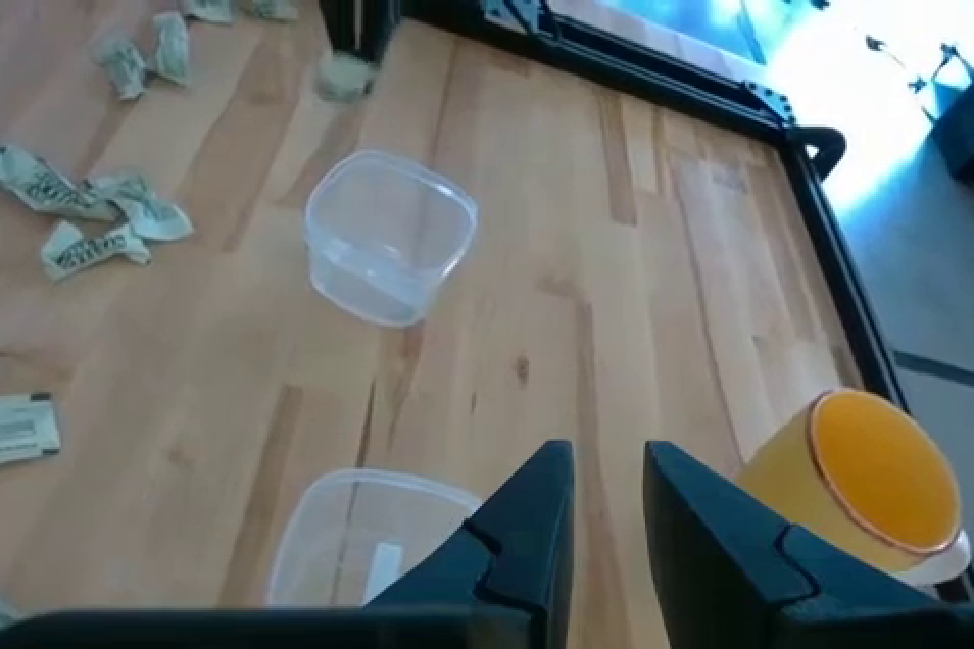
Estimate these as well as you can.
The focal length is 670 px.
[request] Sorting the orange cup near (x=852, y=472) and the small pale green wrinkly packet near (x=76, y=252) by pixel x in ascending order, which comes first, the orange cup near (x=852, y=472) or the small pale green wrinkly packet near (x=76, y=252)?
[reply] the small pale green wrinkly packet
[request] If the orange cup near (x=852, y=472) were packed so it is in the same image column as the small pale green wrinkly packet near (x=76, y=252), would that mean pushing it right?
[reply] no
[request] When a scanner sweeps this picture from top to bottom, does it reach the small pale green wrinkly packet near (x=76, y=252) earlier than the orange cup near (x=852, y=472)?
[reply] yes
